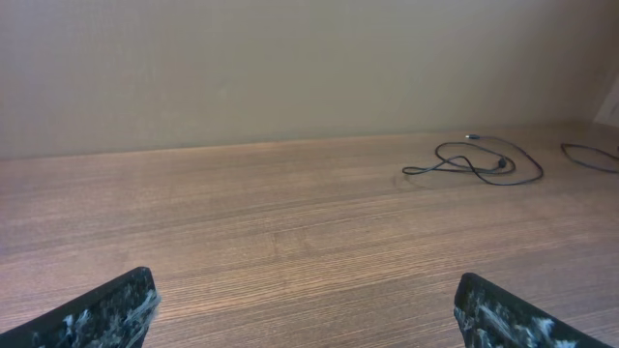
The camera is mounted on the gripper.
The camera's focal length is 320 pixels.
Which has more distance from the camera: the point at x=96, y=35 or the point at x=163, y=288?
point at x=96, y=35
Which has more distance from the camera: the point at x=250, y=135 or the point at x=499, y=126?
point at x=499, y=126
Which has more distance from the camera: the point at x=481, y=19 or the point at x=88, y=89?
point at x=481, y=19
